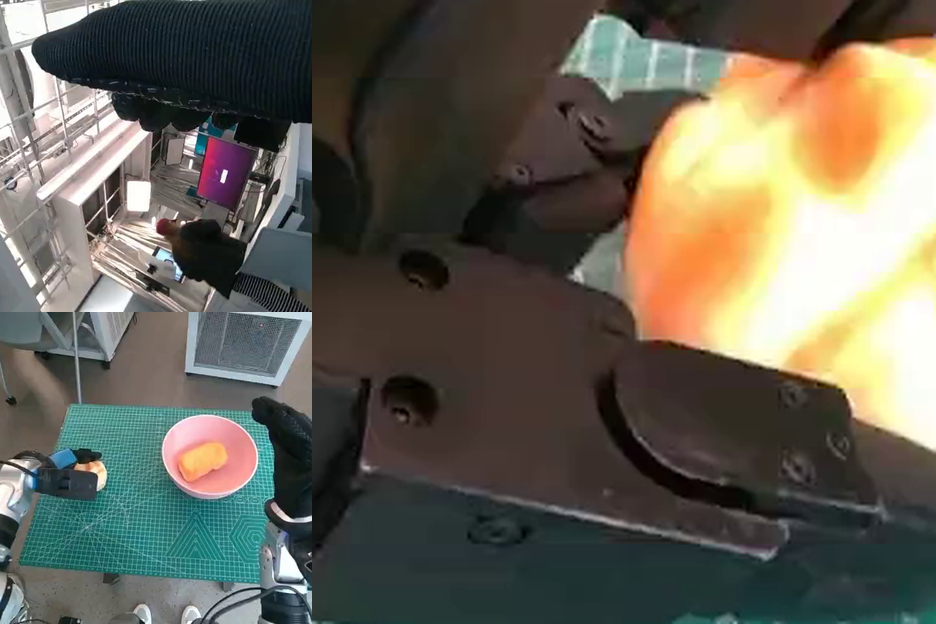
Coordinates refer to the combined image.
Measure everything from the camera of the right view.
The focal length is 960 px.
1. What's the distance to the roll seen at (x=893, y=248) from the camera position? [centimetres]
About 11.6 centimetres.
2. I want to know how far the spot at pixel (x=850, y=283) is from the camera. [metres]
About 0.115 metres.
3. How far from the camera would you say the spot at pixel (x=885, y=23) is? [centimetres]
About 11.9 centimetres.
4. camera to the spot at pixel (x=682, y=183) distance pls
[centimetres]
About 12.8 centimetres.
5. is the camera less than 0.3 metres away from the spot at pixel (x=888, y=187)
Yes.
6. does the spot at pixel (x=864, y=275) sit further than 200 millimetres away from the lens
No.
